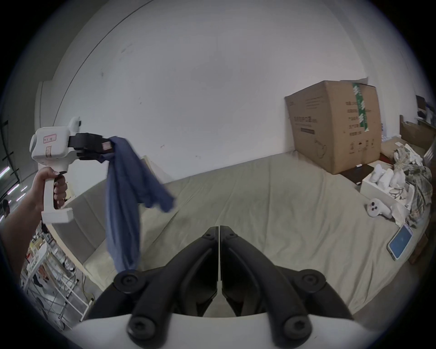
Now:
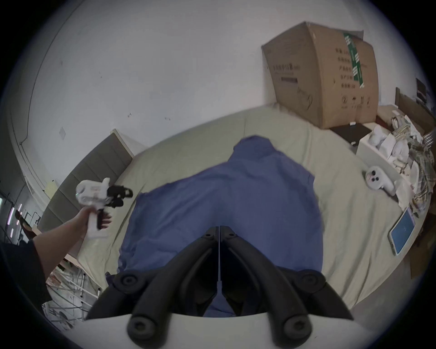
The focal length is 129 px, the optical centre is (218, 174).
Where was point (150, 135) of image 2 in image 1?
[178, 168]
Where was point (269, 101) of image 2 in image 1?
[289, 149]
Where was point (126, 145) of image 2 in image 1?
[153, 173]
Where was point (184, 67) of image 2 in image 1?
[219, 113]
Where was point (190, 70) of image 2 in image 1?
[223, 116]
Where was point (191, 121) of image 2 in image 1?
[218, 162]
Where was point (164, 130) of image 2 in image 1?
[193, 166]
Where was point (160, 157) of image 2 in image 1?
[190, 191]
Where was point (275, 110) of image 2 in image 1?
[294, 158]
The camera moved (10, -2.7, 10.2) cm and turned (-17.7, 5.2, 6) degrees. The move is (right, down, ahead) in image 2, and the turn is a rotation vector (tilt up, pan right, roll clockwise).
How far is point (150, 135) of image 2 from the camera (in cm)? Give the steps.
In image 1: (178, 168)
Lens distortion: too large to triangulate
Depth: about 110.2 cm
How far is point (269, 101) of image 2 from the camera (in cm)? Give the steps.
In image 1: (289, 149)
Lens distortion: too large to triangulate
Depth: about 90.6 cm
